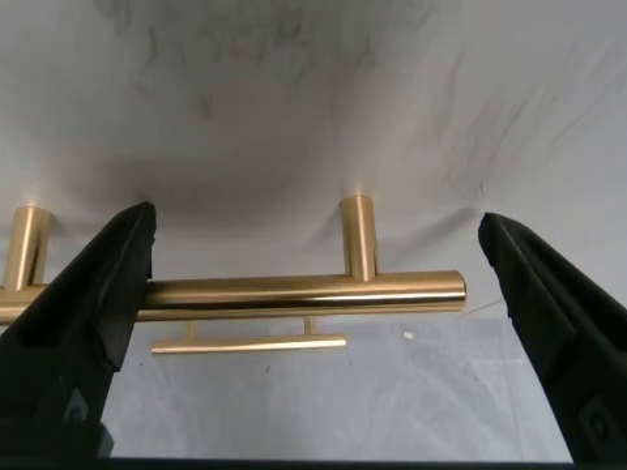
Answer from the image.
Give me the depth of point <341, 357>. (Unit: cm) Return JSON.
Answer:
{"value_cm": 53.1}
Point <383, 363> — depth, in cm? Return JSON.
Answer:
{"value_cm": 53.5}
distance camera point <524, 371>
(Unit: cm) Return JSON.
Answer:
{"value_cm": 54.8}
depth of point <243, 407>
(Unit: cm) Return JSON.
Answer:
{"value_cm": 50.0}
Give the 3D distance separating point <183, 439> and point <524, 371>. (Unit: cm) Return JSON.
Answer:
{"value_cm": 42.2}
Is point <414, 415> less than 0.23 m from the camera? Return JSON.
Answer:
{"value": false}
